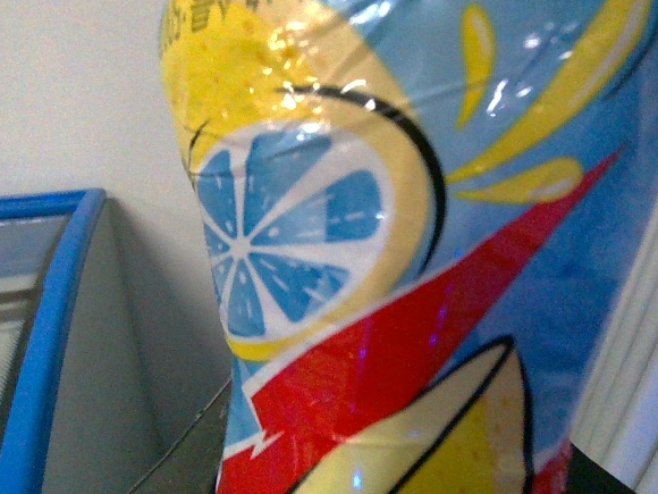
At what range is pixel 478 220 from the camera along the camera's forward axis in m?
0.09

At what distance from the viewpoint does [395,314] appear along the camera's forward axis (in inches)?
3.14

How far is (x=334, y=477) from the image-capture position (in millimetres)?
64

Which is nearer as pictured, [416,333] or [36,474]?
[416,333]

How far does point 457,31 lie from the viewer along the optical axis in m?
0.08

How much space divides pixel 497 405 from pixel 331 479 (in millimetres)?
27

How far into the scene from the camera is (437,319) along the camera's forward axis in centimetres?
8.0

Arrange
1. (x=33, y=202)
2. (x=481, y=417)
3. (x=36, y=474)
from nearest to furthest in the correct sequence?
1. (x=481, y=417)
2. (x=36, y=474)
3. (x=33, y=202)

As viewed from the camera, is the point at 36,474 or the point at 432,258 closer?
the point at 432,258

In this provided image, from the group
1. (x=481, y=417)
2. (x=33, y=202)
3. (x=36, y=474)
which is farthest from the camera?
(x=33, y=202)

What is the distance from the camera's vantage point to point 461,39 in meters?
0.08

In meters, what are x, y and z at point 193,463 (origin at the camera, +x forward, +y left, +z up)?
(0.065, 0.020, -0.032)

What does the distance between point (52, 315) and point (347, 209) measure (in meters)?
0.49

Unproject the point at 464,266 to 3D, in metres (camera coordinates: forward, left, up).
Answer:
(0.083, -0.025, -0.004)

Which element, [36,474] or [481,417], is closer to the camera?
[481,417]

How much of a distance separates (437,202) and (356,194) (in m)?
0.01

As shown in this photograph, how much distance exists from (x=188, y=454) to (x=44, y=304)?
0.52m

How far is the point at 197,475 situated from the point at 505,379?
0.156ft

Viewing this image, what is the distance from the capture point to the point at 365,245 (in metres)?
0.08

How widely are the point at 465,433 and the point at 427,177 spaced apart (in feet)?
0.15

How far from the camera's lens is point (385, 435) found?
0.213 feet

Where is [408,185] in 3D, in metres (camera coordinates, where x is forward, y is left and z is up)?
(0.085, -0.015, 0.011)

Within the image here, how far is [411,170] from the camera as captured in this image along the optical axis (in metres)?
0.09
